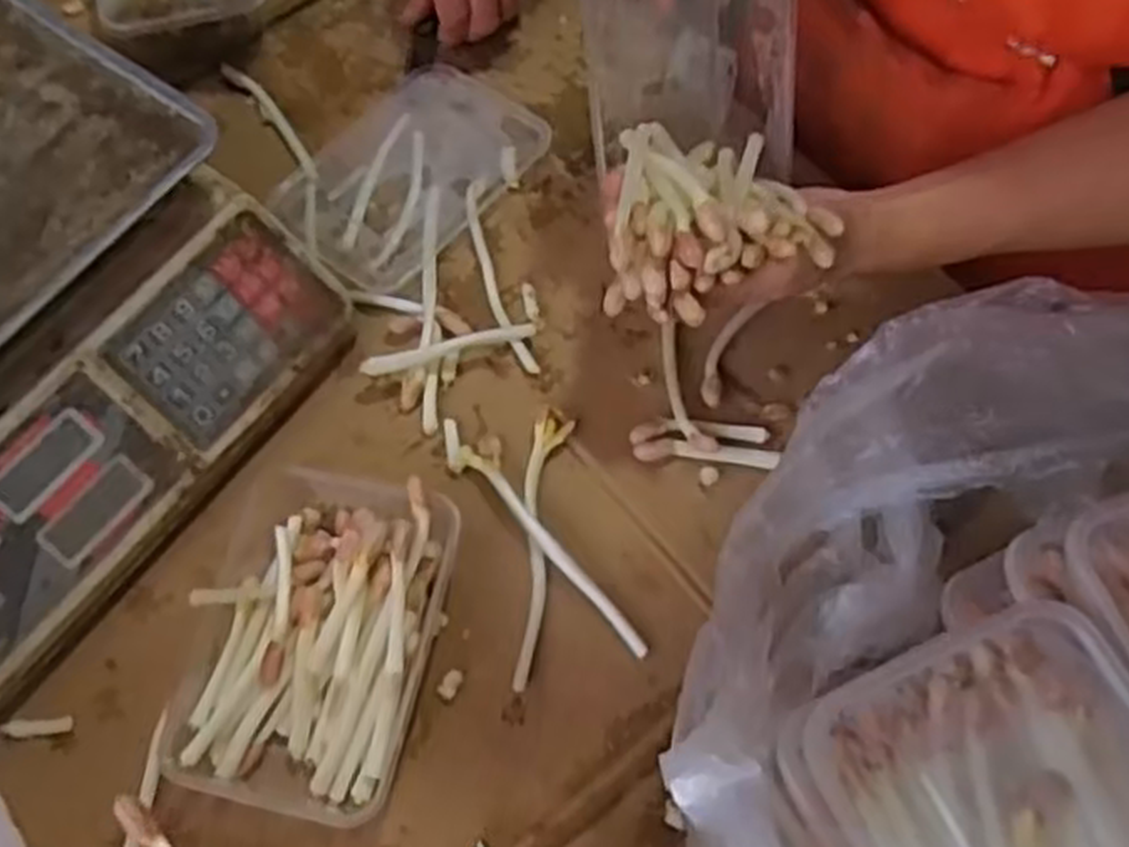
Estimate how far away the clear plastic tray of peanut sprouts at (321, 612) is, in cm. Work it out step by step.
Edges: (354, 476), (270, 812)
Actual size ~ 17.5 cm
Size in the image = sqrt((354 - 270)**2 + (812 - 476)**2) = 346 px
Focal length ~ 1060 px
Distance from the camera = focal length * actual size / size in the image = 1060 * 17.5 / 346 = 53.6 cm
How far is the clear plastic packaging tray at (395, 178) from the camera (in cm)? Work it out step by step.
Edges: (319, 259), (500, 92)
Actual size ~ 15.1 cm
Size in the image = sqrt((500 - 319)**2 + (259 - 92)**2) = 246 px
Distance from the camera = focal length * actual size / size in the image = 1060 * 15.1 / 246 = 65.1 cm
